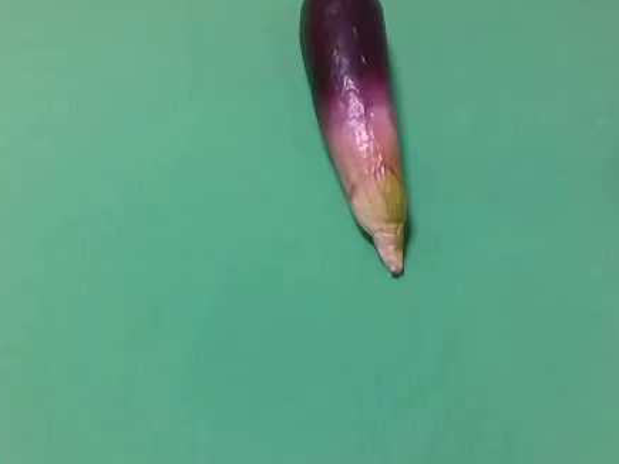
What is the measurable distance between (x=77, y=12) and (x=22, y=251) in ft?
0.51

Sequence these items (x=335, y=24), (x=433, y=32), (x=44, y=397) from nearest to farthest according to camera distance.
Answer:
(x=44, y=397) < (x=335, y=24) < (x=433, y=32)

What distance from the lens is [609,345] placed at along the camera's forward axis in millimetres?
402

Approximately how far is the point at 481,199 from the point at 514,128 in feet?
0.18

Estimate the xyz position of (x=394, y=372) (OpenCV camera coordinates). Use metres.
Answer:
(0.038, 0.063, 0.384)

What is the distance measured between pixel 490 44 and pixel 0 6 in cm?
27.5

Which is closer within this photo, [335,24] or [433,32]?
[335,24]

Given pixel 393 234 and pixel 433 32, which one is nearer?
pixel 393 234

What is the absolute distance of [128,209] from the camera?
0.42 meters

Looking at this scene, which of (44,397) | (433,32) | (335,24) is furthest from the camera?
(433,32)

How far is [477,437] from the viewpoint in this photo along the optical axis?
371 millimetres

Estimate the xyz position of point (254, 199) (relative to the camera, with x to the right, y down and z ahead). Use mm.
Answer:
(-28, -16, 429)

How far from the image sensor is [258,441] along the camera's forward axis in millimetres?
361

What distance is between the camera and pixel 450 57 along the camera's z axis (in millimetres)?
498

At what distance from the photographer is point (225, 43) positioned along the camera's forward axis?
0.49 metres

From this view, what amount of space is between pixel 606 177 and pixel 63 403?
29.6 centimetres

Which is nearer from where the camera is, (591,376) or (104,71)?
(591,376)

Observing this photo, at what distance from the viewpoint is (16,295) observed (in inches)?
15.28

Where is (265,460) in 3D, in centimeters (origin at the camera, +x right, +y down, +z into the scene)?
(-1.8, 9.5, 35.6)

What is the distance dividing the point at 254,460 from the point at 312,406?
0.04 metres

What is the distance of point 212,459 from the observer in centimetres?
35.5

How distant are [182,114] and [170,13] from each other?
74 mm

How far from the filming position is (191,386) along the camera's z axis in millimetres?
372
